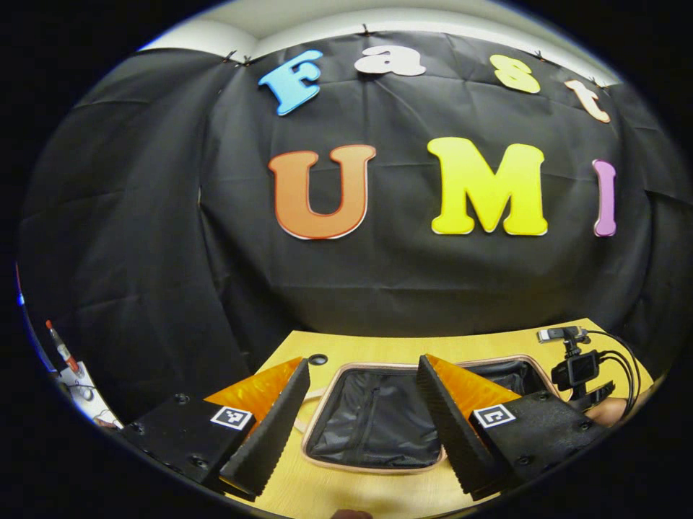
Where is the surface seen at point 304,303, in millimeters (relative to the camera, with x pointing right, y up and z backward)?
(-130, -152, -694)

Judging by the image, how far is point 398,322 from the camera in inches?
25.23

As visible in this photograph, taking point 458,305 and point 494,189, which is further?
point 458,305

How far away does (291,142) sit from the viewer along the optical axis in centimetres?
61.6

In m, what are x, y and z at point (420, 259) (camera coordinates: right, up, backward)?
(0.193, 0.002, -0.582)

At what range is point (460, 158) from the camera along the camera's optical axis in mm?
501

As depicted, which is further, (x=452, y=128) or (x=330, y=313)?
(x=330, y=313)

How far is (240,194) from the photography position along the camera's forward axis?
654 mm

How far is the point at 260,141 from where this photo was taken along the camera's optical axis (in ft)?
2.08

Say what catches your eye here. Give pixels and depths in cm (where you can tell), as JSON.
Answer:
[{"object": "suitcase", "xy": [377, 468]}, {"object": "tabletop", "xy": [369, 344], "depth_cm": 63.1}]

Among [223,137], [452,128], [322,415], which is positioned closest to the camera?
[322,415]

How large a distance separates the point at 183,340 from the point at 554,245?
3.936 ft

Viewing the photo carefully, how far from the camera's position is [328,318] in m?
0.70

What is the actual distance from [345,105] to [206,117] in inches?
20.03

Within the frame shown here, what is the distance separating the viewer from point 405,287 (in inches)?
23.98

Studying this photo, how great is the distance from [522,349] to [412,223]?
1.715 feet

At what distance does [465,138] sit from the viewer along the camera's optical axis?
483 mm

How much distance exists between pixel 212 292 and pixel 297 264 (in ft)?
1.07
